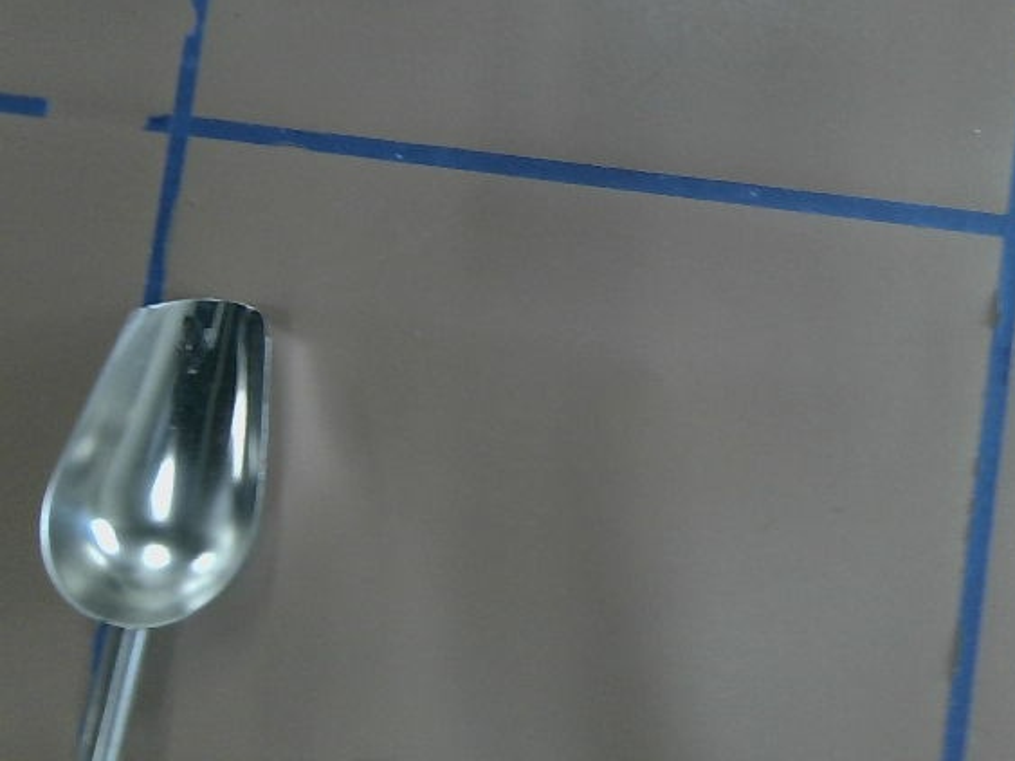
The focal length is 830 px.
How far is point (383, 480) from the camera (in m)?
0.399
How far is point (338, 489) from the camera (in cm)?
40.1
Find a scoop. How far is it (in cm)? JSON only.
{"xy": [150, 513], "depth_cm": 37.8}
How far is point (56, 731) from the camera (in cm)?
40.9
